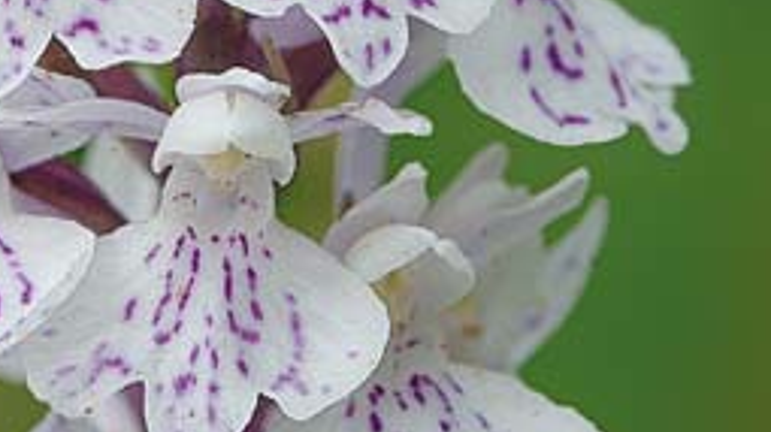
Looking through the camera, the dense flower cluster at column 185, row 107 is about 140 mm away.
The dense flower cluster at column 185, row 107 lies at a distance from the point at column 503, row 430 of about 16 mm.
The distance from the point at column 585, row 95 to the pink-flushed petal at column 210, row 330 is 17 mm.
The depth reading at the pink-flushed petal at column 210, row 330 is 141 mm.
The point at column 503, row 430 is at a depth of 146 mm.
